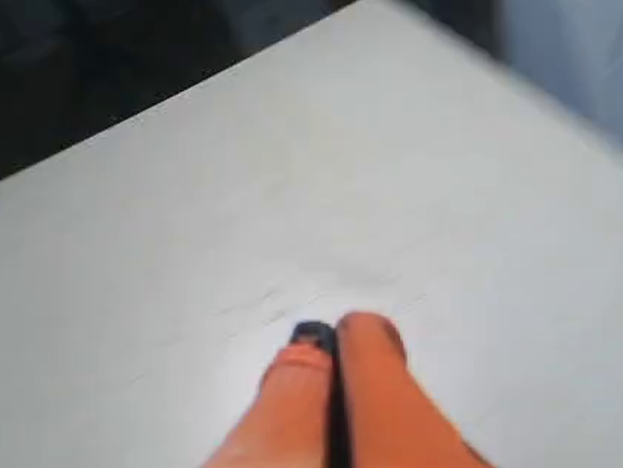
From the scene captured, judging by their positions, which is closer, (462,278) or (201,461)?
(201,461)

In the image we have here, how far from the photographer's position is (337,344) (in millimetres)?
108

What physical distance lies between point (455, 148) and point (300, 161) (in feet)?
0.473

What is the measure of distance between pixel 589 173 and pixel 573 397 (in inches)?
7.74

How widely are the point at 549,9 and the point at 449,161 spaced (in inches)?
11.23

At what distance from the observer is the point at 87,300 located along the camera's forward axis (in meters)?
0.610

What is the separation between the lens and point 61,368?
559 millimetres

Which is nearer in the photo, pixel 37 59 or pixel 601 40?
pixel 601 40

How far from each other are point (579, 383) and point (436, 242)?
0.152 m

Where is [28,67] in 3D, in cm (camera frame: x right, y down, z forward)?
(-68.6, -40.7, 177.3)

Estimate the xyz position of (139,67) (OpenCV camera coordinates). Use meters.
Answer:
(-0.442, -0.429, 1.859)

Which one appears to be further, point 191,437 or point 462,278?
point 462,278

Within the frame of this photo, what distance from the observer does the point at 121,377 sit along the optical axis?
0.535m

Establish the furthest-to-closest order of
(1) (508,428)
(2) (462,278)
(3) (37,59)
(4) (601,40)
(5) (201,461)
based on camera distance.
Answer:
(3) (37,59), (4) (601,40), (2) (462,278), (5) (201,461), (1) (508,428)

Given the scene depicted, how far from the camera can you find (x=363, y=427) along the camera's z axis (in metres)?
0.087

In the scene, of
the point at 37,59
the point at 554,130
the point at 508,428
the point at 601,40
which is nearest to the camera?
the point at 508,428

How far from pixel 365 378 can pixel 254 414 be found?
0.015 meters

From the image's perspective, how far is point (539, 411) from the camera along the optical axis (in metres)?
0.433

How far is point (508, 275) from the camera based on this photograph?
0.508 m

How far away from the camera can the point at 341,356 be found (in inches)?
4.08

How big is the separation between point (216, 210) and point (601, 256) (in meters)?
0.327

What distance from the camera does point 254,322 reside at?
0.541 meters

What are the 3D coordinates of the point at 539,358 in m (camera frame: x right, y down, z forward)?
(0.142, 0.077, 0.457)
